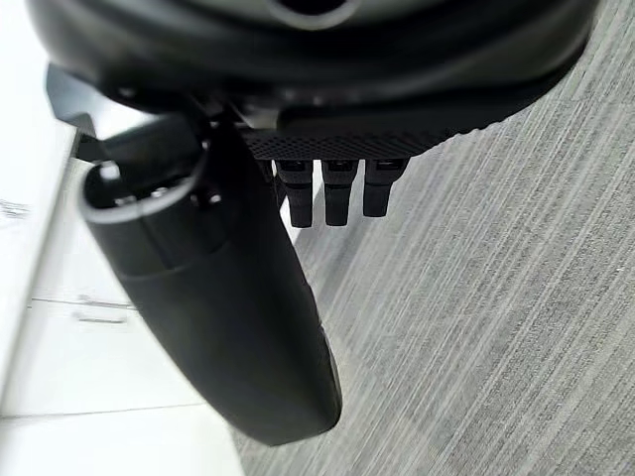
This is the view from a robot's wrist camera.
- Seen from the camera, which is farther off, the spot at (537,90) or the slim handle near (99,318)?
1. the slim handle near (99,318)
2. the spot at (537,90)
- 1
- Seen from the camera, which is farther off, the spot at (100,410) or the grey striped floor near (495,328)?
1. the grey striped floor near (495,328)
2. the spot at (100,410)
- 2
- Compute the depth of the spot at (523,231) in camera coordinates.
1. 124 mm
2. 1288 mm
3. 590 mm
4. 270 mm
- 3
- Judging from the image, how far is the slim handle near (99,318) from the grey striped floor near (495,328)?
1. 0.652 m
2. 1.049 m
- 2
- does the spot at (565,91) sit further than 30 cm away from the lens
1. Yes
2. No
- 1
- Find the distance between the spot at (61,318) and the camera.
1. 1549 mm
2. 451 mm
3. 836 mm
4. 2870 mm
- 3
